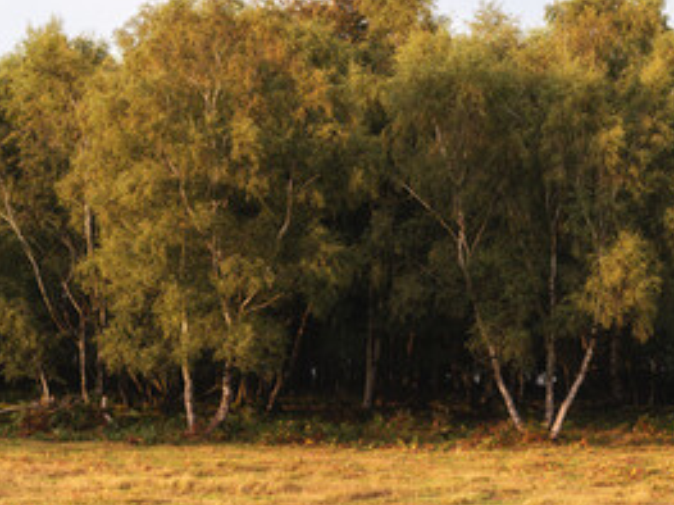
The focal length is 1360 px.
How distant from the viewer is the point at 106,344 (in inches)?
1571

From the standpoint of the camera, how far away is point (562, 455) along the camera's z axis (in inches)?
1519

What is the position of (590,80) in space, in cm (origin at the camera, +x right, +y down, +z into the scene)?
(704, -487, 4080)

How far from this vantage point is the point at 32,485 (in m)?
26.9

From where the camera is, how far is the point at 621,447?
4143 centimetres

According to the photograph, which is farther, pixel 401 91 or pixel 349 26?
pixel 349 26

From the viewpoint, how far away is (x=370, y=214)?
46.6 meters

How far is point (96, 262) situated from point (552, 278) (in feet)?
44.2

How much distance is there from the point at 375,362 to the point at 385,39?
1175cm

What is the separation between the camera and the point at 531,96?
140ft

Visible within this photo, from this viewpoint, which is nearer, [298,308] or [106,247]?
[106,247]

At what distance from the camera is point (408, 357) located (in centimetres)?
5339

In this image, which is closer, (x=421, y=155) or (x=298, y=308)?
(x=421, y=155)

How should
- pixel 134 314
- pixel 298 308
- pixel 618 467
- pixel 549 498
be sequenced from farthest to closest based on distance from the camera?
1. pixel 298 308
2. pixel 134 314
3. pixel 618 467
4. pixel 549 498

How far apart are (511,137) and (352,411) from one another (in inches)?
513

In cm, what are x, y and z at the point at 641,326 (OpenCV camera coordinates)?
(834, 208, 4043)

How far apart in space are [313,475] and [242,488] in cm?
362

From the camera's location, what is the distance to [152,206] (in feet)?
129

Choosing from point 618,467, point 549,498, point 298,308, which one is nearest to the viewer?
point 549,498

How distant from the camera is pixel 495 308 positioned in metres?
42.6

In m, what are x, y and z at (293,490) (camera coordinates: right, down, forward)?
(-0.87, 4.72, 27.30)

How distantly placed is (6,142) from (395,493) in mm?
20857

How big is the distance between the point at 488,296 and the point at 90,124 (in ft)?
43.0
